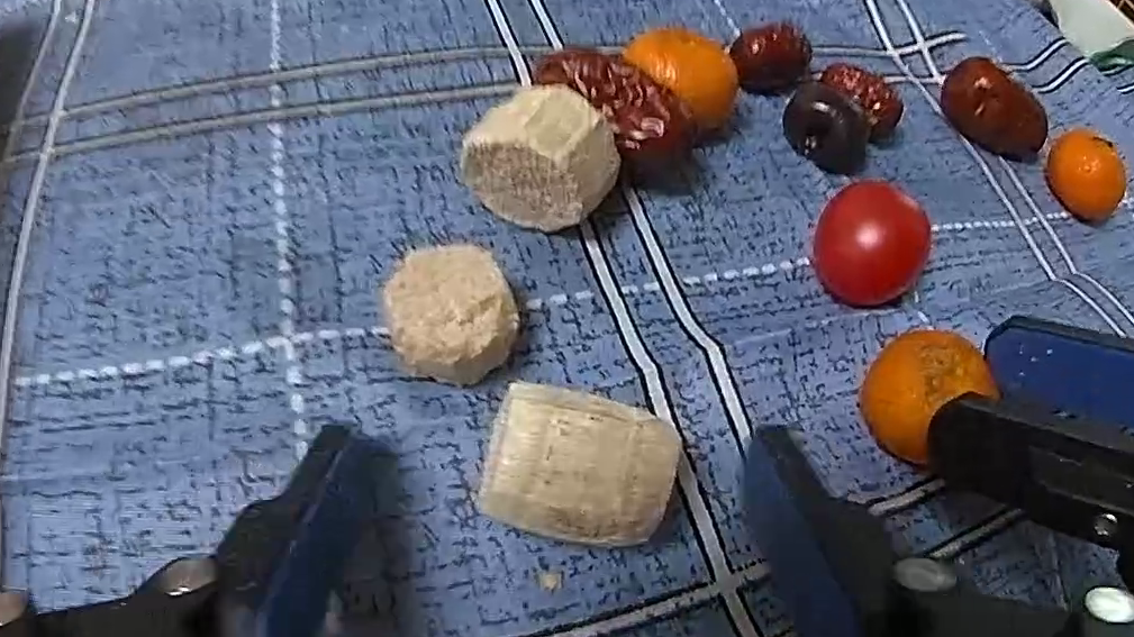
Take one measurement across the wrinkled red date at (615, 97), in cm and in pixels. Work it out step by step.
Actual span ≈ 4.0 cm
Edge pixels: (561, 50), (681, 154)
Span in pixels = √((681 - 561)² + (154 - 50)²) = 159 px
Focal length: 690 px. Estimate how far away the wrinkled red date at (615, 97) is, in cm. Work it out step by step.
Depth = focal length × actual span / span in pixels = 690 × 4.0 / 159 = 17.4 cm
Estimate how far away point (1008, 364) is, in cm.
12.6
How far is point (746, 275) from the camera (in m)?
0.164
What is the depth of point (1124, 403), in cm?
10.5
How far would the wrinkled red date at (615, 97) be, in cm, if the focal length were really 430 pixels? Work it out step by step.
Depth = focal length × actual span / span in pixels = 430 × 4.0 / 159 = 10.8 cm
